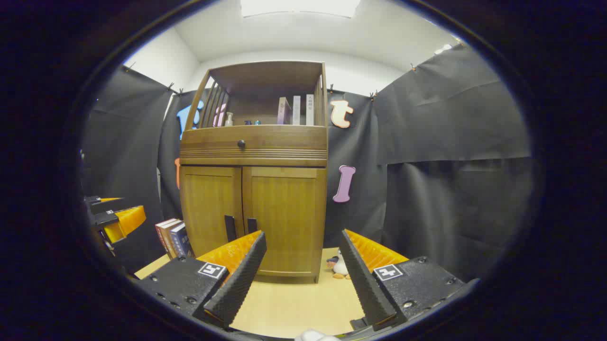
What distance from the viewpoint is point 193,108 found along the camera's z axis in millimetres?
464

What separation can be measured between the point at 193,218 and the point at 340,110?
1.227 metres

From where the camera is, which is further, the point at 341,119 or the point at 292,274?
the point at 341,119

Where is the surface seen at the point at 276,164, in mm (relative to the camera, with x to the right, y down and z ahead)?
(-91, -35, 478)

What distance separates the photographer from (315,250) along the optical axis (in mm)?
497

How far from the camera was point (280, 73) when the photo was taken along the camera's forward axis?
0.626m

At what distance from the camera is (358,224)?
42.60 inches

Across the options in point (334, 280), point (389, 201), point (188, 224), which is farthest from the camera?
point (389, 201)

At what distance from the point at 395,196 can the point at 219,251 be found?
109.5 centimetres

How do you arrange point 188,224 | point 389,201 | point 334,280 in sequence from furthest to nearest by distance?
1. point 389,201
2. point 334,280
3. point 188,224

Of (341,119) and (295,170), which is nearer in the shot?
(295,170)

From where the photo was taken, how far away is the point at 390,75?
3.844ft

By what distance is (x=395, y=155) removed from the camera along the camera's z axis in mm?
890

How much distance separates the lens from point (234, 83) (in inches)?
26.30

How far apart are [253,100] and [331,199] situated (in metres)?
0.945

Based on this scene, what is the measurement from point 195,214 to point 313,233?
45.6 centimetres

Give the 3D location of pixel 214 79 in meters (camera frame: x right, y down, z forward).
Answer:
(-0.516, -0.615, 0.577)

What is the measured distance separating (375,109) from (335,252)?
132.5cm

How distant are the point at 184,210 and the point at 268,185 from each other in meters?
0.383

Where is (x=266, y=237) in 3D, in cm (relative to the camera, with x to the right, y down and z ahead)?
(-13.6, 25.4, 48.3)

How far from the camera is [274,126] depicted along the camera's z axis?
1.572 ft

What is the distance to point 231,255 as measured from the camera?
93 millimetres
